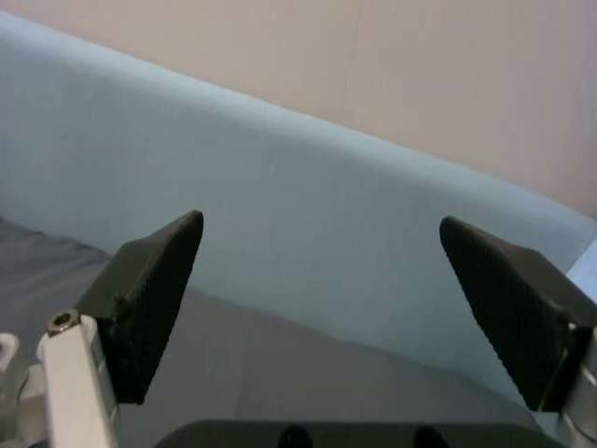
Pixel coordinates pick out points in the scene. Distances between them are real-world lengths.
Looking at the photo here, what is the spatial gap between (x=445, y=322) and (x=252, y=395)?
49.9 cm

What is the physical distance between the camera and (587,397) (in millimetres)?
74

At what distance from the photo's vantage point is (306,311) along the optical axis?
75.4cm

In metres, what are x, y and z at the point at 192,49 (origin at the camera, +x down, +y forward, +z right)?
(-0.337, 0.761, -0.258)

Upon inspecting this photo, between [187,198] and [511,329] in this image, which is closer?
[511,329]

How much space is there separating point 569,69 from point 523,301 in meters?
0.883

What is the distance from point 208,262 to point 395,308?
18.37 inches

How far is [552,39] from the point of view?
0.684 metres

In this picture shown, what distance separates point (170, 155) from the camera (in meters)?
0.703

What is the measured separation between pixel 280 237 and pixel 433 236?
1.169 feet

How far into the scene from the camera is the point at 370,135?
2.556ft

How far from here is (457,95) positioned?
2.413 feet

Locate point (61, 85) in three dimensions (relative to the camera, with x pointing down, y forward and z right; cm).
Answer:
(-24.3, 68.7, -53.5)

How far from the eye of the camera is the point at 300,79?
759mm

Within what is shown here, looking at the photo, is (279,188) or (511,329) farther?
(279,188)

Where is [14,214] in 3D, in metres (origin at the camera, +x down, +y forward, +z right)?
(-0.025, 0.762, -0.710)

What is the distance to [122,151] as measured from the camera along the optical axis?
0.709m

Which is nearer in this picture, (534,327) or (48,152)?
(534,327)

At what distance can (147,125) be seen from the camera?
2.273 feet

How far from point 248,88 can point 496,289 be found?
0.754m

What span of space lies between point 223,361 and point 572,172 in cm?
90.7
